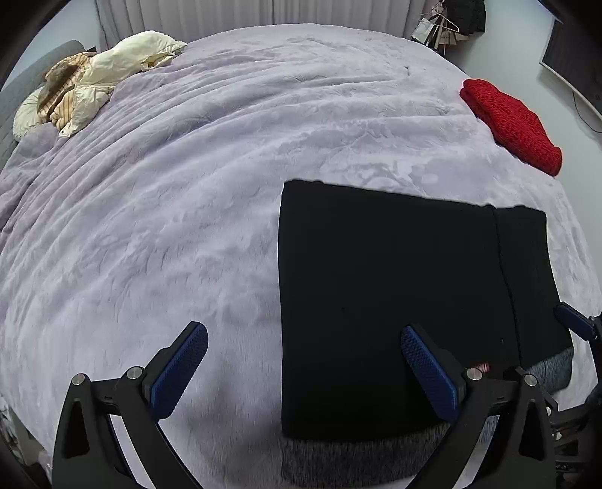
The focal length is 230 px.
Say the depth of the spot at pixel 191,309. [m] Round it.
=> I'd say 0.17 m.
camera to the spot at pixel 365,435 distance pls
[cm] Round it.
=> The depth is 9 cm.
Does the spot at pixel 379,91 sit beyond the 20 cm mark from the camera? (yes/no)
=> yes
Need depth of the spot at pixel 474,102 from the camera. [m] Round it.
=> Estimated at 0.33 m.
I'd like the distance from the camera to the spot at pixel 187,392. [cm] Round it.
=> The depth is 14 cm.
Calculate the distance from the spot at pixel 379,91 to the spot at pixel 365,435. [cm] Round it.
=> Looks like 46 cm.
